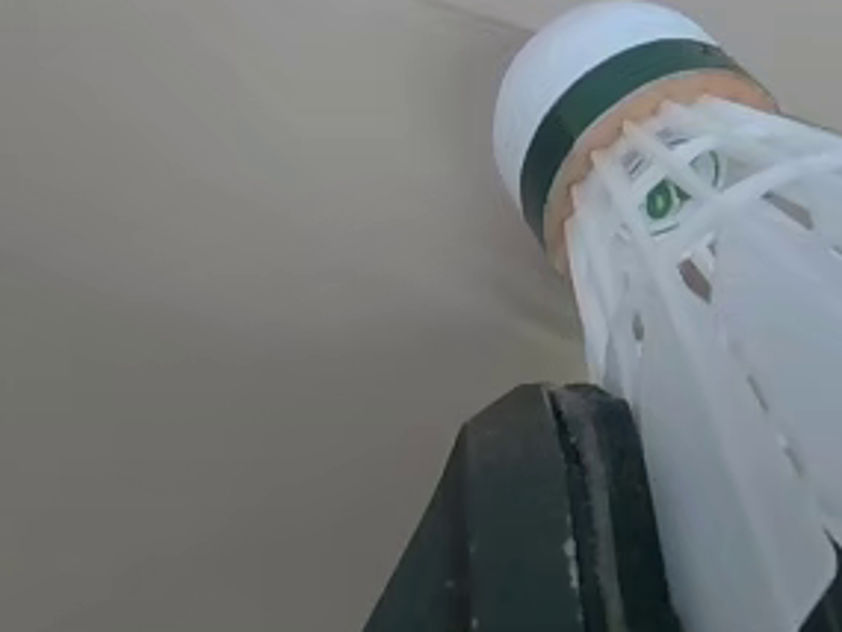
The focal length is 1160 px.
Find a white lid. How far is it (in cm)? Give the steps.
Position in the image: (592, 33)
Edges: (494, 146), (663, 7)
Span in pixels = √((663 − 494)² + (146 − 7)²) = 219 px
Physical span ≈ 2.2 cm
Depth = focal length × physical span ÷ span in pixels = 1160 × 2.2 ÷ 219 = 11.7 cm
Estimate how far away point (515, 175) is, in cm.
11.8
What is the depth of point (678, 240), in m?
0.095
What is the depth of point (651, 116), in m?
0.108
